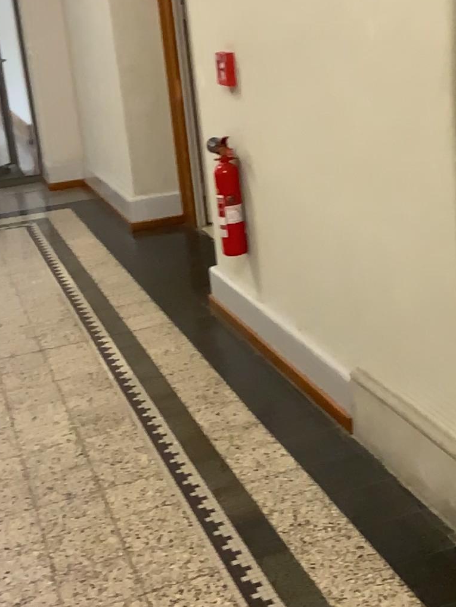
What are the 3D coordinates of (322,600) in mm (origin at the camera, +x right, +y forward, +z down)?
(235, 2412, 736)

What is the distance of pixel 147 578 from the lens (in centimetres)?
259

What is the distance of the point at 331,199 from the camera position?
312cm

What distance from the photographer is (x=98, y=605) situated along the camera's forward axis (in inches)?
98.8

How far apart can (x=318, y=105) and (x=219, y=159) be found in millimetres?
970

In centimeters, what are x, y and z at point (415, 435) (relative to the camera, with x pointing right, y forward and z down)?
(55, 280, 39)

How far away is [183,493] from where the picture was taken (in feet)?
9.83

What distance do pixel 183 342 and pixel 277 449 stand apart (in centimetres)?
117

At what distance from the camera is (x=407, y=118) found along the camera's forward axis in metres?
2.49

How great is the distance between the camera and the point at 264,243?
3.83 metres

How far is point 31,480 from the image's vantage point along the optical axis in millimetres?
3194

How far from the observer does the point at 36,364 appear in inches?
165

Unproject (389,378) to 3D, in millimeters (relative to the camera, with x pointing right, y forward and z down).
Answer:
(496, 2923, 229)

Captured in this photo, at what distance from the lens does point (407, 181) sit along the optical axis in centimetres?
257
